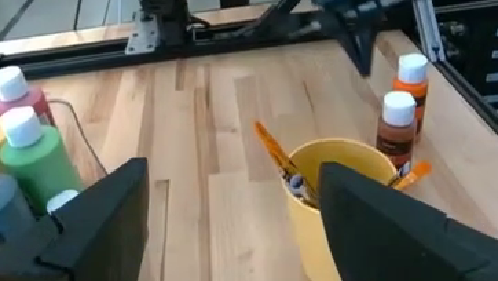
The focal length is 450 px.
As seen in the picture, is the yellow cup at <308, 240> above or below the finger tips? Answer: below
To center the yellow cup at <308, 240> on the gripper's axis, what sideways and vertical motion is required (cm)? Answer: right 7.6 cm / down 15.8 cm
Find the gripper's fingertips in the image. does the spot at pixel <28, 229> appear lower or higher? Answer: lower
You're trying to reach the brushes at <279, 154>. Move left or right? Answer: right
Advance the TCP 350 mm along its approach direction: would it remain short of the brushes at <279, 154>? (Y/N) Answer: N
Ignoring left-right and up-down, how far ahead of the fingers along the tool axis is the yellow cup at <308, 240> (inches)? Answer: 7.2 in
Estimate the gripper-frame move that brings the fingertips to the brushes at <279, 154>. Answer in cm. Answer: right 4.5 cm / down 7.5 cm / forward 16.2 cm
